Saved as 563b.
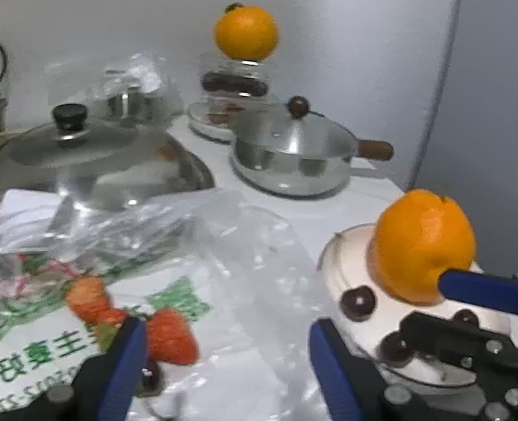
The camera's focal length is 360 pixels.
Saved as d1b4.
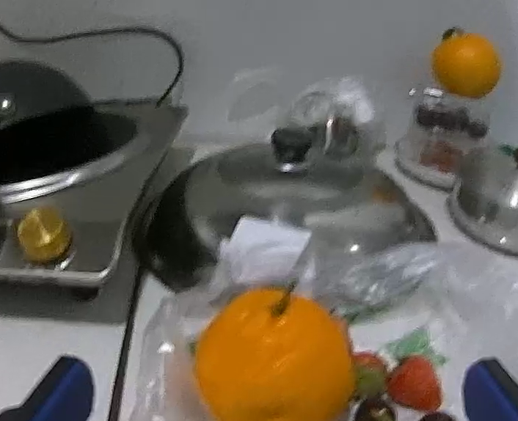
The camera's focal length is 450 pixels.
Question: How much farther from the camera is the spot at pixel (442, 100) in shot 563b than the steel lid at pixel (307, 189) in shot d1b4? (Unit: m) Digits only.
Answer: 0.137

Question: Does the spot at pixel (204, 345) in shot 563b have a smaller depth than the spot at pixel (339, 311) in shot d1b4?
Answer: yes

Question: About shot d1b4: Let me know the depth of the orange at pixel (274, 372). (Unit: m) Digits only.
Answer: 0.214

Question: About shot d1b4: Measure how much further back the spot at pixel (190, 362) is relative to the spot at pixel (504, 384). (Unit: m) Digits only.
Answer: 0.141

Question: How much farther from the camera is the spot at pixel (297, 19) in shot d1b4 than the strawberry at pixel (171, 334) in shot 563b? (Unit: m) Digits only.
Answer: 0.433

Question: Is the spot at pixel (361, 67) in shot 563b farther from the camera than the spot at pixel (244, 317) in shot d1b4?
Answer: yes

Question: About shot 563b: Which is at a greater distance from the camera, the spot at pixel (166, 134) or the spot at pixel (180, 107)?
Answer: spot at pixel (180, 107)

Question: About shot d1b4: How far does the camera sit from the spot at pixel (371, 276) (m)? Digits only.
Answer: 0.327

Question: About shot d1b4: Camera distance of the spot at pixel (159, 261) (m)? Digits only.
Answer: 0.415

